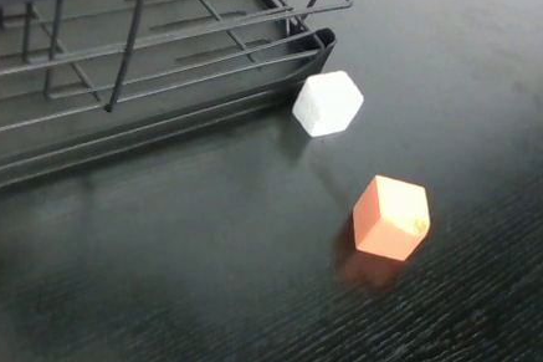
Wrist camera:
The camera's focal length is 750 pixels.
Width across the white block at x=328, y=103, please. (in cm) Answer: Probably around 5 centimetres.
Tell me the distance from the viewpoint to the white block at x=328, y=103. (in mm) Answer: 535 millimetres.
